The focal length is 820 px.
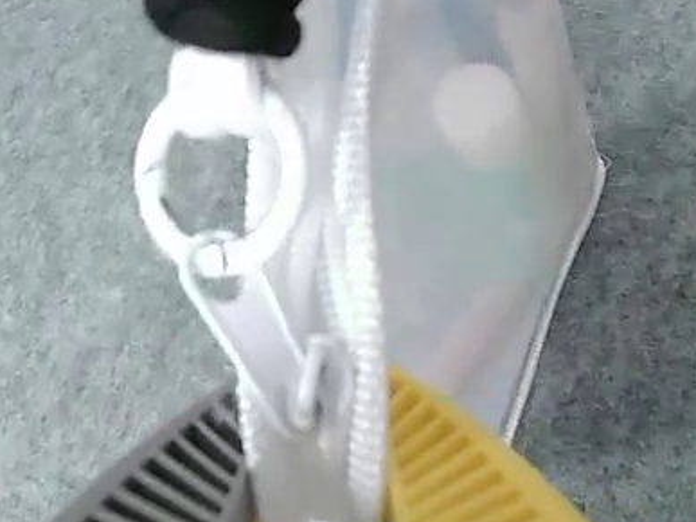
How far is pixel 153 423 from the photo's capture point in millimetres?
335

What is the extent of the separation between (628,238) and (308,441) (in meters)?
0.200

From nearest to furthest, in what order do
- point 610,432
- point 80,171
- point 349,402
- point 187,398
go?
point 349,402
point 610,432
point 187,398
point 80,171

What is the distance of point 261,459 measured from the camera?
0.108m

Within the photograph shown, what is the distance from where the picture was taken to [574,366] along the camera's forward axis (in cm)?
28.3

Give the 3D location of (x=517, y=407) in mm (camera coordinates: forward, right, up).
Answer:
(281, 58, -50)

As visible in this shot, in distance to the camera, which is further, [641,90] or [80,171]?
[80,171]

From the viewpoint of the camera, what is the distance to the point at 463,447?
0.368ft

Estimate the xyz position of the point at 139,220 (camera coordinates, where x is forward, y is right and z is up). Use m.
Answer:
(0.354, -0.090, 0.018)

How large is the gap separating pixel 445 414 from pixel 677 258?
0.188 meters

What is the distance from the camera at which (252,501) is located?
10.6 cm

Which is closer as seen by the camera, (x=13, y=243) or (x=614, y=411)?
(x=614, y=411)

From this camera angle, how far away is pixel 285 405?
4.47 inches

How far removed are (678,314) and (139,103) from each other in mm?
240

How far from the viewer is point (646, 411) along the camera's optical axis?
273mm

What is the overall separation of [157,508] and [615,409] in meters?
0.213

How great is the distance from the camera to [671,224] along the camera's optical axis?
0.280m
